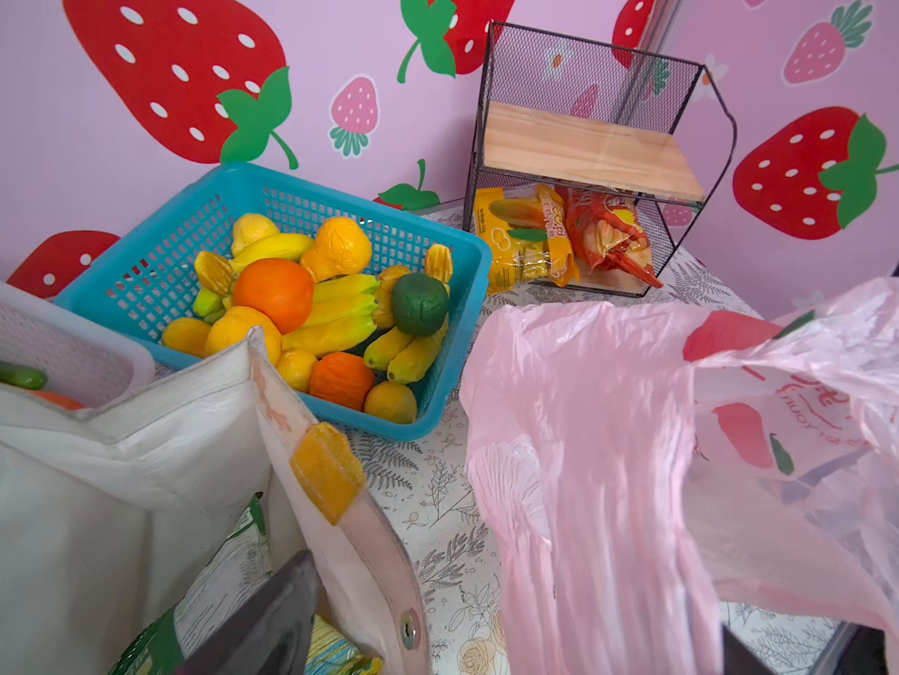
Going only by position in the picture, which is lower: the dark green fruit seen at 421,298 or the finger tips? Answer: the finger tips
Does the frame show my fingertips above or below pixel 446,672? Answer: above
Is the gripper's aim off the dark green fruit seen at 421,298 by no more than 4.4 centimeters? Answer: no
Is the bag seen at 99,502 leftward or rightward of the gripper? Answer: left
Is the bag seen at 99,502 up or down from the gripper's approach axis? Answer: down
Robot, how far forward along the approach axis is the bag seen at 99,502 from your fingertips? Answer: 8.9 centimeters
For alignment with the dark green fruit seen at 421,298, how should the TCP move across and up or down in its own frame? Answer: left by 5.5 centimeters and down by 4.8 centimeters
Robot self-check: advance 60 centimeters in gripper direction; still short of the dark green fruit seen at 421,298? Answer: no
